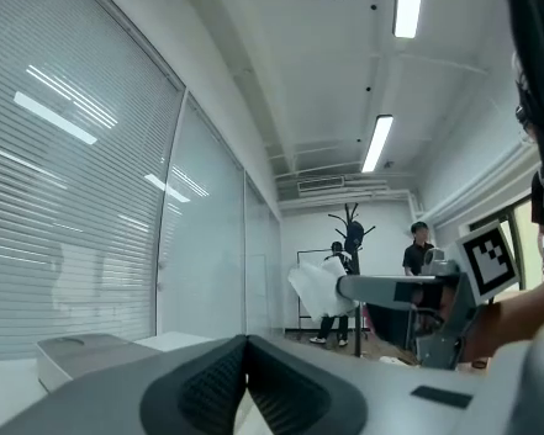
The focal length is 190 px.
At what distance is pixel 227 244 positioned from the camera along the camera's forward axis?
1.441 metres

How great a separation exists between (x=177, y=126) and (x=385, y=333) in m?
1.245

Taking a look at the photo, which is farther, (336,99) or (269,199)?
(269,199)

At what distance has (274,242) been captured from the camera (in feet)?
10.805

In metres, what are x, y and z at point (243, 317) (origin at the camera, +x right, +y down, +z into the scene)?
(-0.242, 0.918, 1.540)

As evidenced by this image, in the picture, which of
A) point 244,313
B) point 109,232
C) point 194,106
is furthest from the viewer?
point 244,313

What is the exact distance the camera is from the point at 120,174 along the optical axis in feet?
1.920

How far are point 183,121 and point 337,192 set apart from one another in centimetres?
323.6

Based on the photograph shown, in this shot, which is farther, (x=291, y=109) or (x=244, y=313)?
(x=291, y=109)

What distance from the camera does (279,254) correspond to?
141.88 inches

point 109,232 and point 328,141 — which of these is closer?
point 109,232

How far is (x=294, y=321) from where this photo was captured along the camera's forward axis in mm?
3466

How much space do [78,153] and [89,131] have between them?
0.105 metres

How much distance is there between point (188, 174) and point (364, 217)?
3.658 meters

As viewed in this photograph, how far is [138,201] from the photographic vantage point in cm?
66.2

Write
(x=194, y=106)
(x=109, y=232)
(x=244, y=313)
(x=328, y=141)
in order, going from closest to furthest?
1. (x=109, y=232)
2. (x=194, y=106)
3. (x=244, y=313)
4. (x=328, y=141)

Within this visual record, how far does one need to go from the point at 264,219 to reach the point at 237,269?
1280 mm

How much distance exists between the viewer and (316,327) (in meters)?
3.368

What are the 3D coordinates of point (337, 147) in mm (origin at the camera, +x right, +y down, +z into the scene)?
(1202, -1289, 3344)

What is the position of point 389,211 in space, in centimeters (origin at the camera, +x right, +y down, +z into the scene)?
(246.6, -17.8, 372.0)

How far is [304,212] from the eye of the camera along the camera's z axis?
13.815 feet

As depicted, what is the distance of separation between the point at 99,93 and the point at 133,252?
2.210 feet

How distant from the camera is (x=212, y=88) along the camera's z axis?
1548mm
